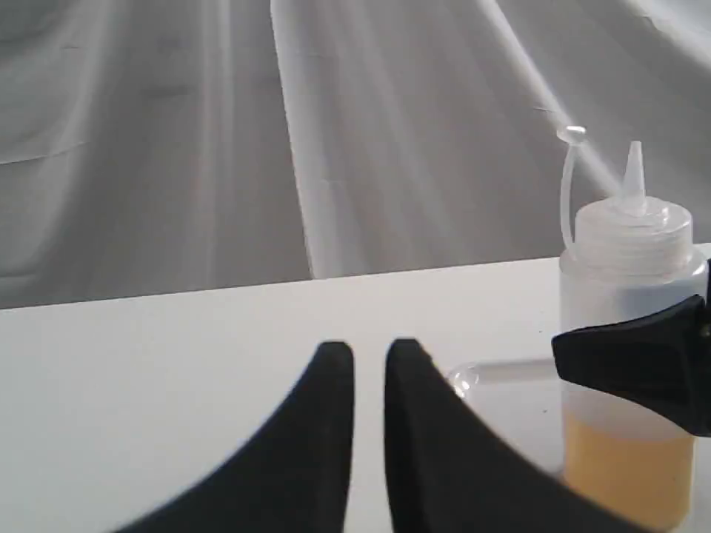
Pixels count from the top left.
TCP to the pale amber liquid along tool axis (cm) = 17.5
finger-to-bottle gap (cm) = 22.8
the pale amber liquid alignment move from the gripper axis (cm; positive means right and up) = [13.8, -16.6]
